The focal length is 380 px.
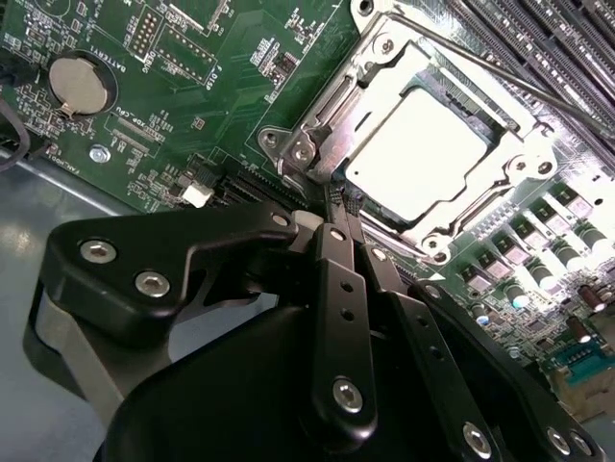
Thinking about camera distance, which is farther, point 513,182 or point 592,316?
point 592,316

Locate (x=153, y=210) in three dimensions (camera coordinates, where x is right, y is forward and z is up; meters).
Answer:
(-0.068, 0.168, 0.008)

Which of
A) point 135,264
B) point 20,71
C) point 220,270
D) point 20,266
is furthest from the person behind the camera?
point 20,266

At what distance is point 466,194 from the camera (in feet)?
0.499

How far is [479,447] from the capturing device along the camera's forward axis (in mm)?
64

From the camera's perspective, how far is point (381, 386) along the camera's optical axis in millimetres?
79

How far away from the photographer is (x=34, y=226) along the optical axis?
0.453 ft

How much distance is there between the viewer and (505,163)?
146 millimetres

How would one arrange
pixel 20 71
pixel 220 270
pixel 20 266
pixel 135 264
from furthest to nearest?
1. pixel 20 266
2. pixel 20 71
3. pixel 220 270
4. pixel 135 264

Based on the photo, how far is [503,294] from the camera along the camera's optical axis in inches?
7.41

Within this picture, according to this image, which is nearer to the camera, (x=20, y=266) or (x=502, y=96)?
(x=502, y=96)

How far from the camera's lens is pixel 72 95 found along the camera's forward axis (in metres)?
0.135

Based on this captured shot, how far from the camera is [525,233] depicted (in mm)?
162

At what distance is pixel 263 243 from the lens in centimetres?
10.6

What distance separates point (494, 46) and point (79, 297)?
5.49 inches

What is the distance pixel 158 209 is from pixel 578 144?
6.84 inches

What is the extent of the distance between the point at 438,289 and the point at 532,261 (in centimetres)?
8.1

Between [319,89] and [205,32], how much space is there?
4.3 centimetres

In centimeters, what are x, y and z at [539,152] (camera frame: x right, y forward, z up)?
(8.9, 14.4, 2.9)

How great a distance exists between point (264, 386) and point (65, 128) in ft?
0.447

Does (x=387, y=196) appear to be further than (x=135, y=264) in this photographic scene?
Yes

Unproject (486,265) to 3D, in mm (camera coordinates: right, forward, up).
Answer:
(82, 172, -17)
